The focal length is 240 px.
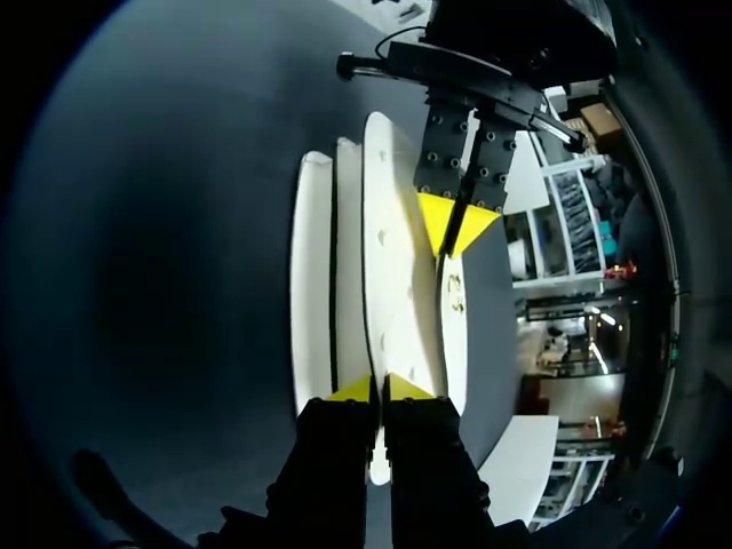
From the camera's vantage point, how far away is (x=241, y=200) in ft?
0.377

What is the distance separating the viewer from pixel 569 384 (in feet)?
8.994

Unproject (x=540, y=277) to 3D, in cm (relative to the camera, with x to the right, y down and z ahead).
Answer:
(159.5, -6.4, 200.9)

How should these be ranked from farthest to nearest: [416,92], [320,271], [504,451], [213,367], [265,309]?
1. [504,451]
2. [416,92]
3. [320,271]
4. [265,309]
5. [213,367]

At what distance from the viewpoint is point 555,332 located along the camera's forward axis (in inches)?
120.69

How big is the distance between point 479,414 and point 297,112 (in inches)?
18.07

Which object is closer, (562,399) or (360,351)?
(360,351)

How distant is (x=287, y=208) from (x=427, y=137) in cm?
9.1

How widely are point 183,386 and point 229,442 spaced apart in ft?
0.127

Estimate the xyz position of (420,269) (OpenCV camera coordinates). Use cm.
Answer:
(2.6, -0.9, 14.8)

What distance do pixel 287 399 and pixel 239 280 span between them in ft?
0.236

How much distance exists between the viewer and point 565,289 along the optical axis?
6.694 feet

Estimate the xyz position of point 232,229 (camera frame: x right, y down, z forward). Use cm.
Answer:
(-7.8, -2.9, 11.0)

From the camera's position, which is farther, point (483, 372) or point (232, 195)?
point (483, 372)

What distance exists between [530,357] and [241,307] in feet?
14.691

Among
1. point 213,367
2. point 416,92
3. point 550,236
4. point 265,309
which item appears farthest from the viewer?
point 550,236

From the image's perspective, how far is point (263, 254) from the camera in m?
0.123

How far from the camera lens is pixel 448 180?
0.121 meters

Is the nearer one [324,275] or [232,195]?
[232,195]

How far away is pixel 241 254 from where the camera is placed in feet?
0.372

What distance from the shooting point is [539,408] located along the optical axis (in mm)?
3112

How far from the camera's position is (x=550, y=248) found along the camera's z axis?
202.6 centimetres

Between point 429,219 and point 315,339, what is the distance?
9.7cm
